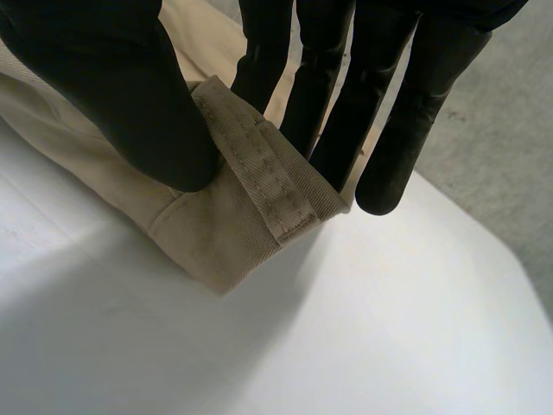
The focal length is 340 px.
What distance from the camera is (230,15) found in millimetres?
627

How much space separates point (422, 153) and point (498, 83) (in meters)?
0.146

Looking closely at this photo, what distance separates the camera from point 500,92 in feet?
1.681

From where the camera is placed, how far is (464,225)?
0.535m

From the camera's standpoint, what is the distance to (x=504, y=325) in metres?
0.342

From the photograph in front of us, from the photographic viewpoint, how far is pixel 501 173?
54.8 cm

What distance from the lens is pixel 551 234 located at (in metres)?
0.551

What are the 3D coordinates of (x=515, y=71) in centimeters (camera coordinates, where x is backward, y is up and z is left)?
(-49.7, 19.7, -35.7)

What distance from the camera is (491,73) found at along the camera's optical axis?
1.667 ft

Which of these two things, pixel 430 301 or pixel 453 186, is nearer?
pixel 430 301

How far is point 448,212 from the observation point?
54.1 centimetres

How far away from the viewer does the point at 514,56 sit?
491 mm

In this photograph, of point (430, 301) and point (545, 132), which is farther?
point (545, 132)

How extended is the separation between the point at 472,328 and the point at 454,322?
24 mm

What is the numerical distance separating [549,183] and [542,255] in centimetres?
12.6

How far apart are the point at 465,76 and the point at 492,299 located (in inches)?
13.48

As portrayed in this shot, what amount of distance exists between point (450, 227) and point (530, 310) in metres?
0.135

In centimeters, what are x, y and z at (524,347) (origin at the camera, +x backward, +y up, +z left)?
(-33.5, -14.1, -24.9)

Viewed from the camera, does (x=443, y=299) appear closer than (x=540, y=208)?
Yes

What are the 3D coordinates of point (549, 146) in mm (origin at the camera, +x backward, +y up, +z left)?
(-511, 88, -420)

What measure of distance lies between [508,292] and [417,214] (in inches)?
5.65
